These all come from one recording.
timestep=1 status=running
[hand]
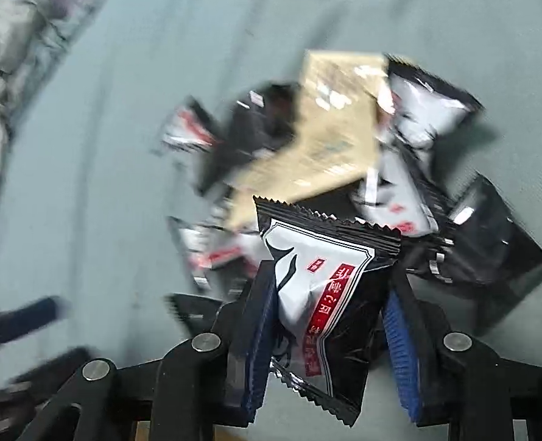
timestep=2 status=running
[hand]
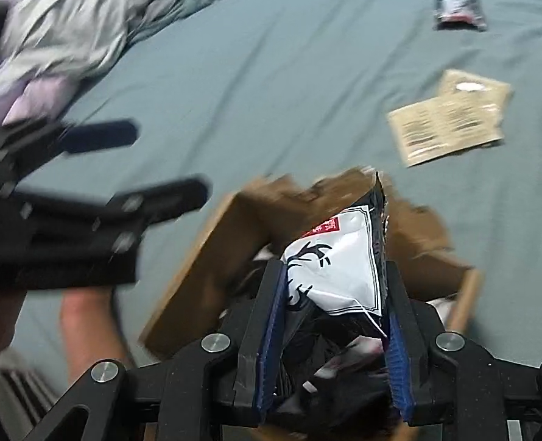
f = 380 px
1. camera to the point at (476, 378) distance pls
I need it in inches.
2.4 inches
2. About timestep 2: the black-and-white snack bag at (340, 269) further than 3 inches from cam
yes
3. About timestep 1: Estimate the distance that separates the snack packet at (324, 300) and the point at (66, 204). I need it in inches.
15.5 inches
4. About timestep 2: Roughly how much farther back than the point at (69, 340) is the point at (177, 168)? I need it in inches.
5.1 inches
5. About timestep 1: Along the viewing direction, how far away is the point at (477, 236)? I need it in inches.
5.5 inches
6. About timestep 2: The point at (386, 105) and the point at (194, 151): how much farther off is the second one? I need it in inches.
2.6 inches
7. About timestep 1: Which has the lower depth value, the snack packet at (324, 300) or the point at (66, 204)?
the snack packet at (324, 300)
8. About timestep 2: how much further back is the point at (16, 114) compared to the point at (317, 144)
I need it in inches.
9.2 inches
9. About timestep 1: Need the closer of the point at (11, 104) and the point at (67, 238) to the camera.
the point at (67, 238)
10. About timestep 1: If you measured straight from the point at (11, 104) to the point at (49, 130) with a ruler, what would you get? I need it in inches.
9.0 inches
